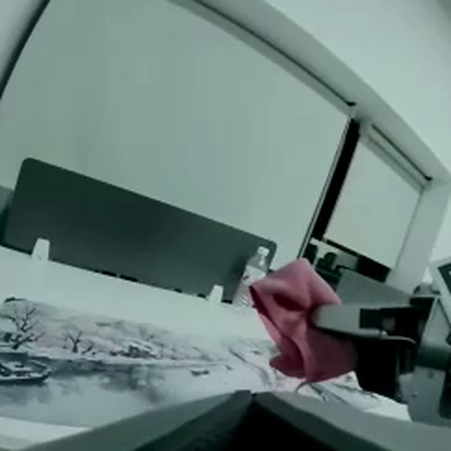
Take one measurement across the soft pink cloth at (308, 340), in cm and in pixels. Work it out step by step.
Real size ≈ 12.1 cm
Opposite edges: (285, 268), (321, 381)
Size in pixels = √((321 - 285)² + (381 - 268)²) = 119 px
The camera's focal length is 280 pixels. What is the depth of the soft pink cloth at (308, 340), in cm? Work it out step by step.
Distance from the camera = focal length × real size / size in pixels = 280 × 12.1 / 119 = 28.5 cm
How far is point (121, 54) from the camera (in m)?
0.757
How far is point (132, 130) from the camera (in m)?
0.845
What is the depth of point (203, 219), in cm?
83.5
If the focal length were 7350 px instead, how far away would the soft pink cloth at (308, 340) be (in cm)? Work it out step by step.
Distance from the camera = focal length × real size / size in pixels = 7350 × 12.1 / 119 = 747.4 cm
